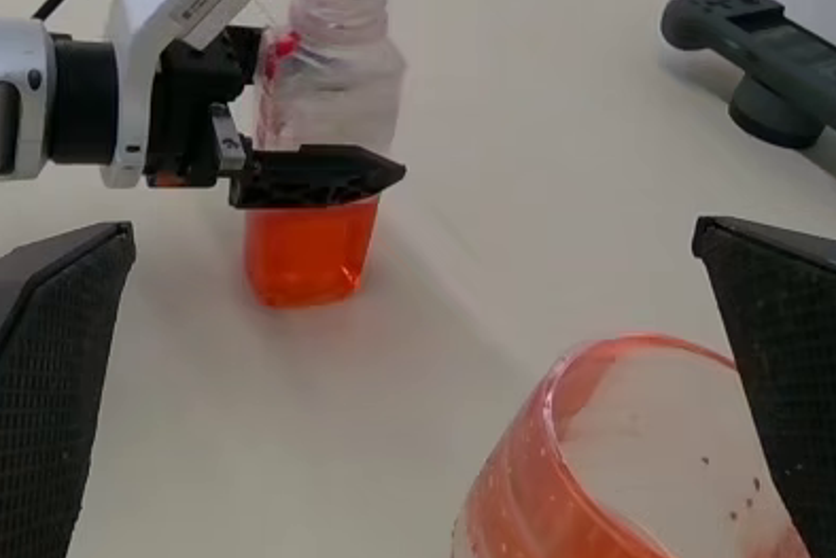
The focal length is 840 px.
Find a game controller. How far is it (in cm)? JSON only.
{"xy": [803, 85], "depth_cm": 54.1}
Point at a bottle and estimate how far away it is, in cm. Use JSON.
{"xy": [332, 68], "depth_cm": 32.7}
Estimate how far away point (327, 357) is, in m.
0.374
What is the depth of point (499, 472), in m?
0.180
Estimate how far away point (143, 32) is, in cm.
27.5
